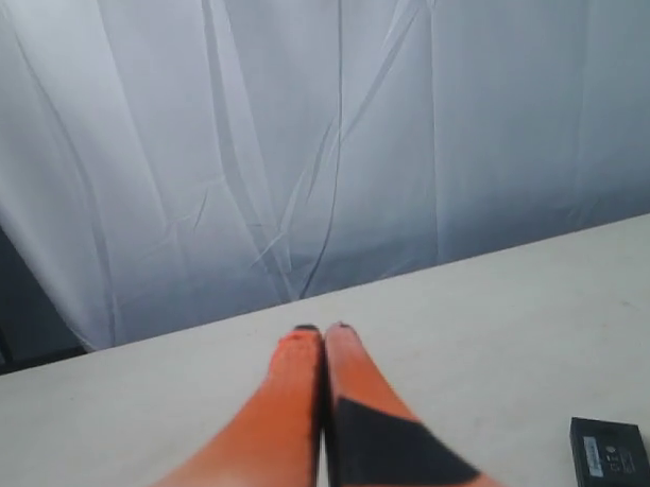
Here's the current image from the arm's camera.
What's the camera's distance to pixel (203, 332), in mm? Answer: I'd say 688 millimetres.
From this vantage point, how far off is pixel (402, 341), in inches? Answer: Maybe 25 inches.
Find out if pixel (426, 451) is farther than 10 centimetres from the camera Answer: no
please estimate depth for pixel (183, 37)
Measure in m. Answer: Depth: 0.63 metres.
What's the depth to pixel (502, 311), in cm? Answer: Depth: 67 centimetres.
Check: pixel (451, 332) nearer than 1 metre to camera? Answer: yes
